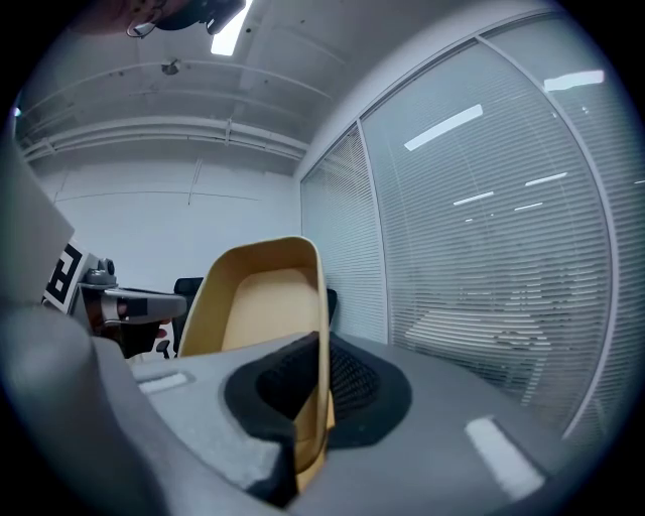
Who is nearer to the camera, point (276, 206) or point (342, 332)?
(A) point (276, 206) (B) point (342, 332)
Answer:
B
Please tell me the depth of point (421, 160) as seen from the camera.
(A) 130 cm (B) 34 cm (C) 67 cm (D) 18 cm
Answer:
C
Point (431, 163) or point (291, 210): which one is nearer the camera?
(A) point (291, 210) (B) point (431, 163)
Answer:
B
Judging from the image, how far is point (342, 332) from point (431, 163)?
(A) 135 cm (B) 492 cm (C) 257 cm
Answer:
A
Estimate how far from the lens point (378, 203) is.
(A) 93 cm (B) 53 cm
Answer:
A
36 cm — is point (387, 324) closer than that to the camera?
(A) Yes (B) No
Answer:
B
